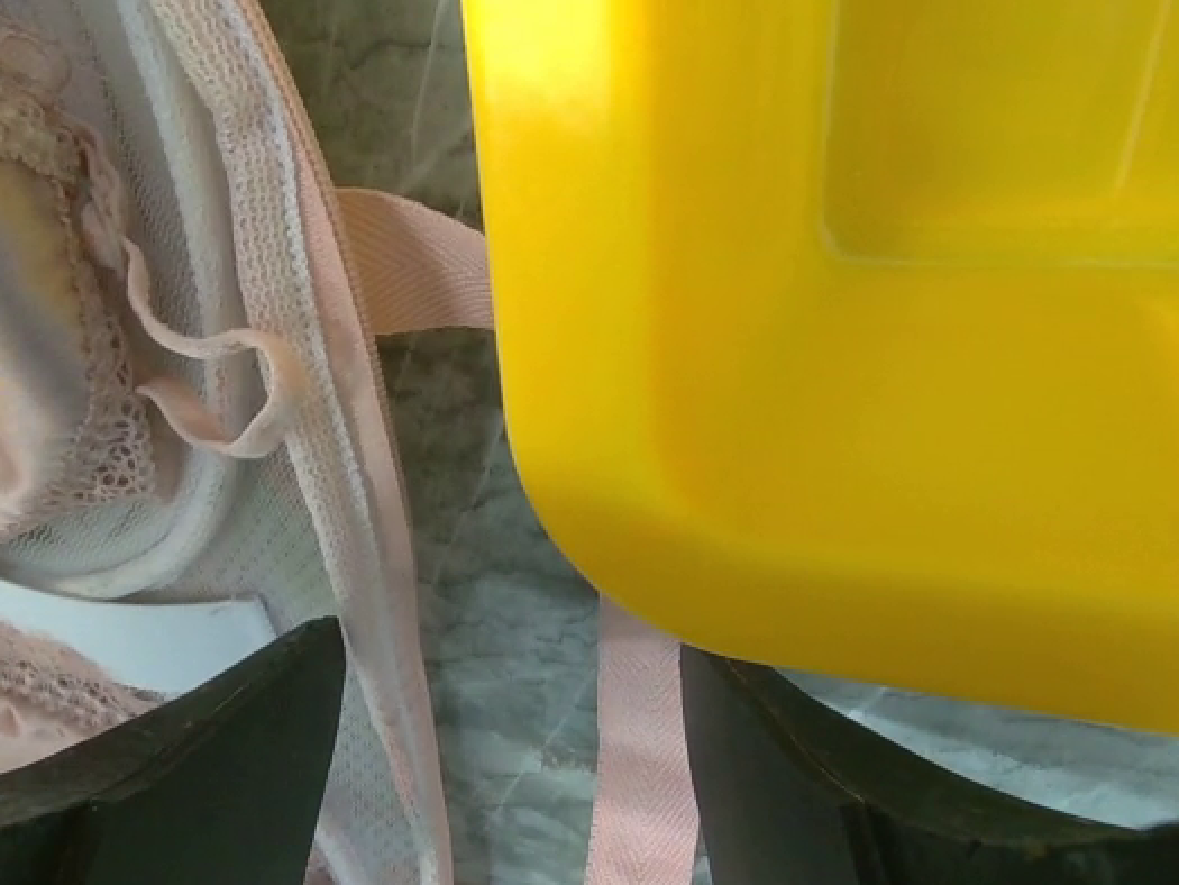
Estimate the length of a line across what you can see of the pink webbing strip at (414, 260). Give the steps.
Real size ≈ 1.9 cm
Edge pixels: (411, 202), (419, 328)
Size in the image = √((419 - 411)² + (328 - 202)²) = 126 px
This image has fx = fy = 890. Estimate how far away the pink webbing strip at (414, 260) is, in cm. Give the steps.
Distance from the camera = focal length · real size / size in the image = 890 · 1.9 / 126 = 13.4 cm
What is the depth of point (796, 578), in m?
0.07
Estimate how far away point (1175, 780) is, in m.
0.13
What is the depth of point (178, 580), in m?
0.17
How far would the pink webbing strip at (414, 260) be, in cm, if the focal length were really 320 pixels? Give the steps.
Distance from the camera = focal length · real size / size in the image = 320 · 1.9 / 126 = 4.8 cm
